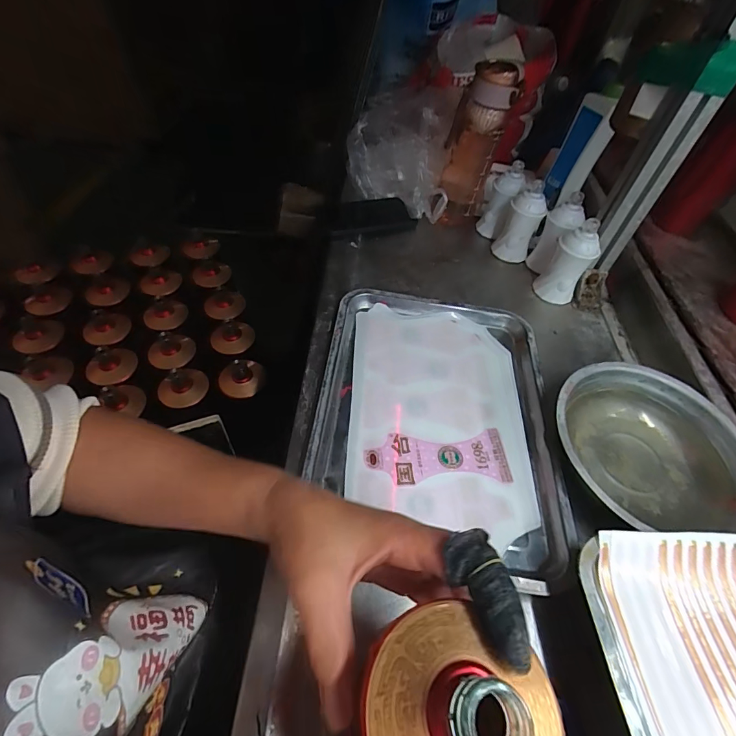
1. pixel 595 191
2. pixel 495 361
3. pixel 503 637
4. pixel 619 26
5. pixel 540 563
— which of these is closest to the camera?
pixel 503 637

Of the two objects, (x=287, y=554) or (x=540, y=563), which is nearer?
(x=287, y=554)

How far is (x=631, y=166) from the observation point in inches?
20.01

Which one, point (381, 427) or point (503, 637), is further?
point (381, 427)

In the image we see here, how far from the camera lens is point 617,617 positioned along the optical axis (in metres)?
0.298

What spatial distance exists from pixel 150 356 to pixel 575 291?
0.716 m

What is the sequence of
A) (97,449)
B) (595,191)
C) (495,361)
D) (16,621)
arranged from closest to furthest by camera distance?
(16,621), (97,449), (495,361), (595,191)

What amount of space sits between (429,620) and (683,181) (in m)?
0.847

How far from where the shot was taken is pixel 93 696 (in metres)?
0.193

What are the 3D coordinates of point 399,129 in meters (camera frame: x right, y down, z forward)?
(0.055, -0.418, 0.702)

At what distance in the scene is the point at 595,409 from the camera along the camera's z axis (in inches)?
18.11

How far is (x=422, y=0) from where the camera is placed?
2.642 ft

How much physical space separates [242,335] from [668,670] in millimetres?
706

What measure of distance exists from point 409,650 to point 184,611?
172 mm

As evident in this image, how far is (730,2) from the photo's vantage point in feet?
1.269

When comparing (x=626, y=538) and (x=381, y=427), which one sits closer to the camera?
(x=626, y=538)

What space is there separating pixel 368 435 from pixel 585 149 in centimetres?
64.6

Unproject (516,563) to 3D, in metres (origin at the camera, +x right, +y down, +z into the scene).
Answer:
(0.134, 0.177, 0.362)

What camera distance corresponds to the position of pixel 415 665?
6.51 inches

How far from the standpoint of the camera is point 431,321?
539mm

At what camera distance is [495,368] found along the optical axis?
49.9 centimetres

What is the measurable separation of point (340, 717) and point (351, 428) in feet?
0.889

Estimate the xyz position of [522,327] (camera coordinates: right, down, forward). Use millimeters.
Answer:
(206, -54, 533)
